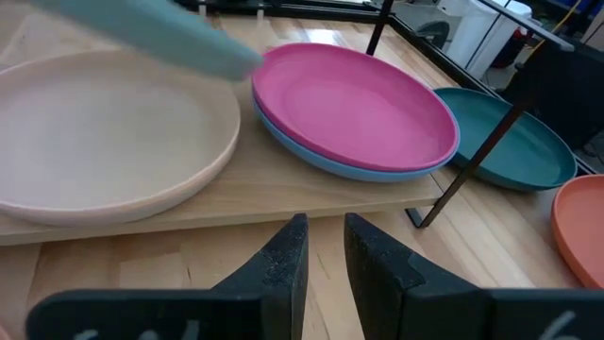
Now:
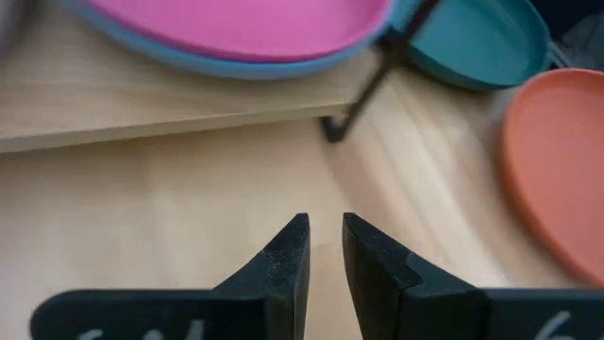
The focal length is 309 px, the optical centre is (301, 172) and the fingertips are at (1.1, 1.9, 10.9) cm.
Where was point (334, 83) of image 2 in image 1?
[422, 187]
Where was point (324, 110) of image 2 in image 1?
[417, 202]
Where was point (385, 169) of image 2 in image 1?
[463, 249]
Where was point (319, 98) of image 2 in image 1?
[414, 196]
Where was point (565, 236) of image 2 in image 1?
out of view
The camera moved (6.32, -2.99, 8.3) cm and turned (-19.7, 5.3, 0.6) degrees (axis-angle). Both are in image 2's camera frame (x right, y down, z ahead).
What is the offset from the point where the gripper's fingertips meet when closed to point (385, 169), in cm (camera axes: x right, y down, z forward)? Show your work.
Match in image 1: (463, 249)
Lens distortion: small
Corrected for the turn = (463, 249) rotated by (19.7, -5.3, -0.6) degrees = (425, 139)
Disparity in x = 425 − 385 = 40 px
Pixels from centre = 425 − 301 = 124 px
Depth = (focal length × move right − pixels from centre × move ahead) ÷ disparity = (309 × 6.32 − 124 × 8.3) ÷ 40 = (1952.88 − 1029.2) ÷ 40 = 923.68 ÷ 40 = 23.1 cm
Right of the camera = (x − centre x) × depth ÷ focal length = (385 − 301) × 23.1 ÷ 309 = 6.3 cm
Down from the camera = (y − centre y) × depth ÷ focal length = (169 − 172) × 23.1 ÷ 309 = -0.2 cm
Offset = (right, down, depth) − fingertips = (6.3, -0.2, 23.1) − (1.1, 1.9, 10.9) = (5.2, -2.1, 12.2) cm
Between the fingers? no
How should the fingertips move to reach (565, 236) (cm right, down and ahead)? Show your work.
Match in image 1: out of view, so can't triangulate
Depth ≈ 22.7 cm
Right of the camera ≈ 19.8 cm
Down from the camera ≈ 4.8 cm
Offset = (right, down, depth) − fingertips = (19.8, 4.8, 22.7) − (1.1, 1.9, 10.9) = (18.7, 2.9, 11.8) cm
Between the fingers? no
